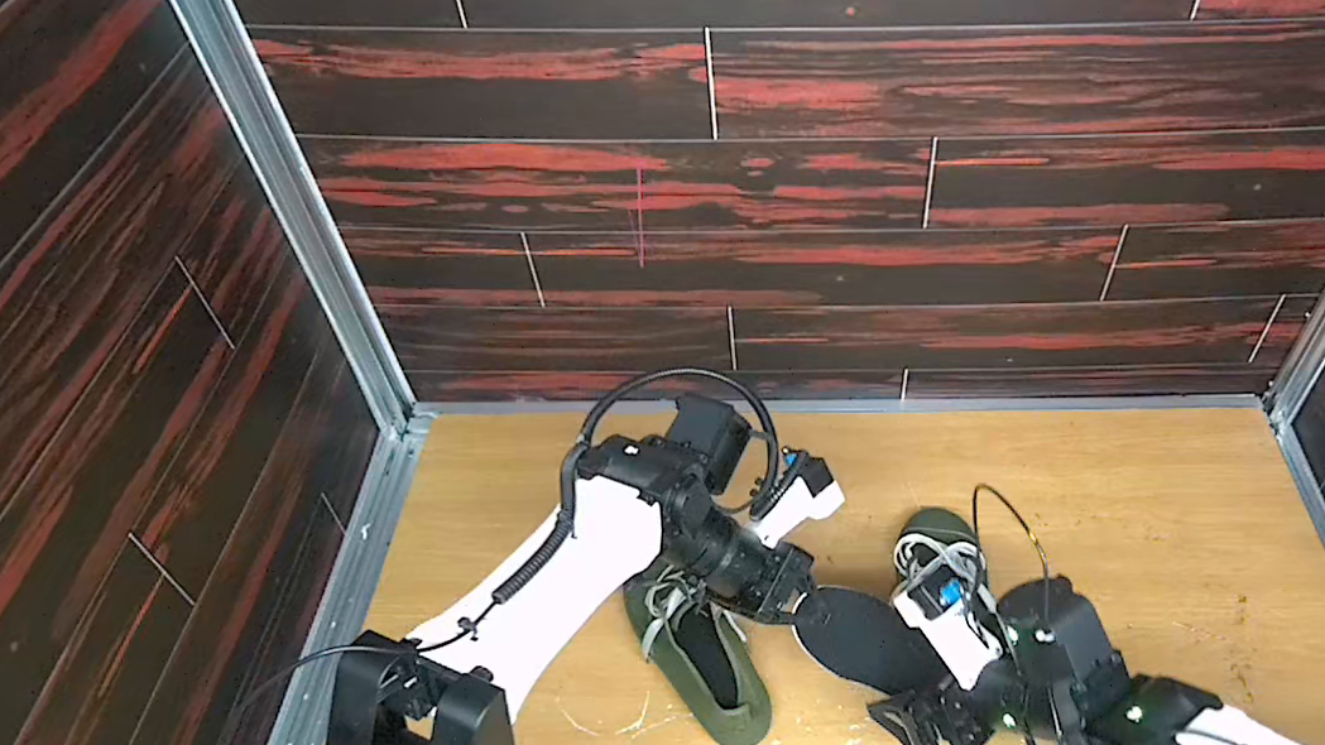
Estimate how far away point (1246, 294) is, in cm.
113.2
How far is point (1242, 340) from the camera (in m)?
1.179
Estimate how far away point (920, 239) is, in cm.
103.0
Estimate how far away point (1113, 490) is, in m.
1.146
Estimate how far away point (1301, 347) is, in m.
1.169
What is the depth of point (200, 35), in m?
0.852
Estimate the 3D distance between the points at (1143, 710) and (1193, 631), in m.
0.437
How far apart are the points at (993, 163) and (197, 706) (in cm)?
94.3
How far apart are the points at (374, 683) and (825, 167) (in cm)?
70.8
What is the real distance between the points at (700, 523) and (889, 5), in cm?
52.4
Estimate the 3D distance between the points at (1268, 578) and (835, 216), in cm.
64.5
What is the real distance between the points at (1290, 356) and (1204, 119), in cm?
38.9
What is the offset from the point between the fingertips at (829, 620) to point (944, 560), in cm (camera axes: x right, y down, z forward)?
12.3, -4.4, 13.5
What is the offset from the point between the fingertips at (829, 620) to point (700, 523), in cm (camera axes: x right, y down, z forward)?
-10.0, -9.0, -13.3
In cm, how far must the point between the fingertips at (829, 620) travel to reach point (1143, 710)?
28.5
